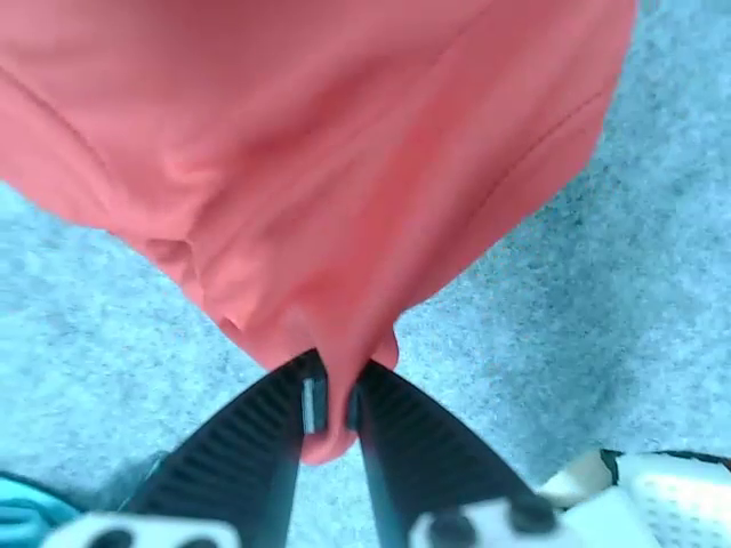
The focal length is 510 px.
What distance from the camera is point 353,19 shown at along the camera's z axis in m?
0.155

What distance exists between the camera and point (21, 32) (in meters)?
0.151

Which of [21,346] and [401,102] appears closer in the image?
[401,102]

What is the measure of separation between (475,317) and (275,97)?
113 millimetres

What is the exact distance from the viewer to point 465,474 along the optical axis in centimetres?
8.8

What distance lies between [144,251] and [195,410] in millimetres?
75

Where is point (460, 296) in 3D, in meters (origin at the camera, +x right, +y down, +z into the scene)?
(0.039, 0.008, 0.203)

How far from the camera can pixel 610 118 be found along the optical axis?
17.8cm

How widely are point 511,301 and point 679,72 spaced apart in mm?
97

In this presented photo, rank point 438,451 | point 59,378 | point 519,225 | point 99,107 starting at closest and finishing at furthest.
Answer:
point 438,451, point 99,107, point 519,225, point 59,378

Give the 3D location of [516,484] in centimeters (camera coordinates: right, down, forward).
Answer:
(2.5, 3.4, 8.4)

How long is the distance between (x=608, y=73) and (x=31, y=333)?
0.229m

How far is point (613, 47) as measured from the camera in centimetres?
16.0

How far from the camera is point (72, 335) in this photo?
0.205 m

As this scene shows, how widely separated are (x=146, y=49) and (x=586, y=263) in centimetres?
17.0

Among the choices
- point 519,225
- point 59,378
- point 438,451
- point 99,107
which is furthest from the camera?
point 59,378

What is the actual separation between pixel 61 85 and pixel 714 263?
0.786 feet

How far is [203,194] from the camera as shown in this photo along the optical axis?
17.4 cm

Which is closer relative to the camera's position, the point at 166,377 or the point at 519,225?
the point at 519,225

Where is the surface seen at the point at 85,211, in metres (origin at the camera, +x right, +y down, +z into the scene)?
(-0.095, -0.022, 0.176)

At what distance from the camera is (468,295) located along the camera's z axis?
0.668 ft

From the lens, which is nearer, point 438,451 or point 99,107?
point 438,451

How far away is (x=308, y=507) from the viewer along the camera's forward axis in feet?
0.807
